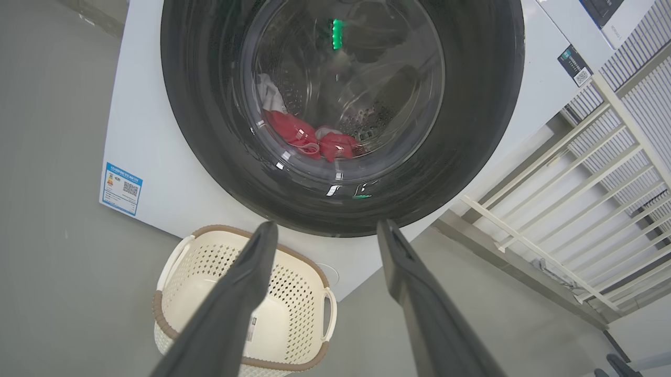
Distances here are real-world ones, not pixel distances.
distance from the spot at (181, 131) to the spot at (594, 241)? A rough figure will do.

244 centimetres.

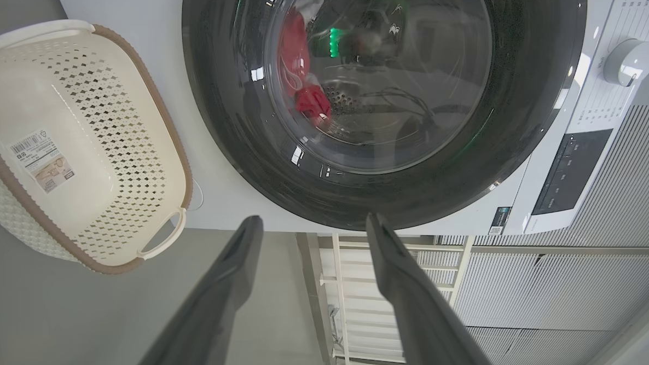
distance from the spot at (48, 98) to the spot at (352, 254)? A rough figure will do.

171 centimetres.

